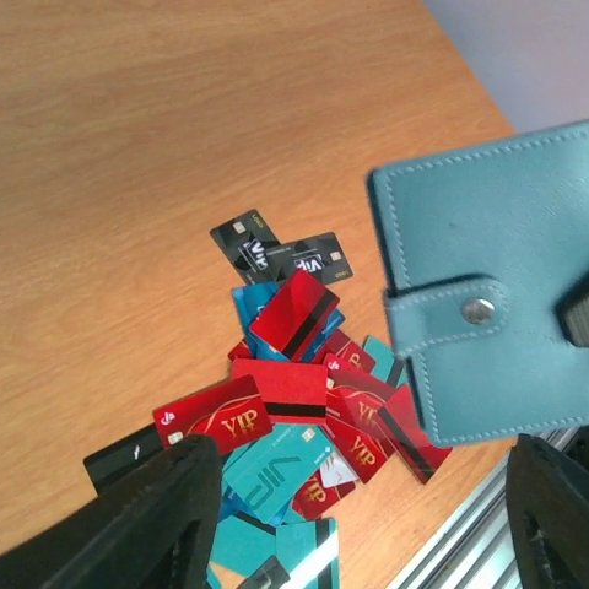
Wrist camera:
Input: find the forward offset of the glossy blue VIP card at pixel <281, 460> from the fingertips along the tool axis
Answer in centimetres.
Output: 23 centimetres
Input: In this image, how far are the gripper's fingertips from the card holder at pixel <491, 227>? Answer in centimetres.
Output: 9 centimetres
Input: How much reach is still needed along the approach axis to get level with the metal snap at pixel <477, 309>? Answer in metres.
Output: 0.07 metres
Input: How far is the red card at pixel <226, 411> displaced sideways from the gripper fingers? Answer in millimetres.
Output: left: 118 millimetres
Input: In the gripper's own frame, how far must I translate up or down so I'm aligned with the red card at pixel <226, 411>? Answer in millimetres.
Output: down: 196 millimetres
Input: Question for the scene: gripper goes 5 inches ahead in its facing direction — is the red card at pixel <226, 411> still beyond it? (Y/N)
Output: Y
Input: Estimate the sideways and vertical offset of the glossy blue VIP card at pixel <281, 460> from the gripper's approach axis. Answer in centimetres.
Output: left: 7 centimetres, then down: 24 centimetres
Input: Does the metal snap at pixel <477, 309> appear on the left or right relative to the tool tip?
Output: right
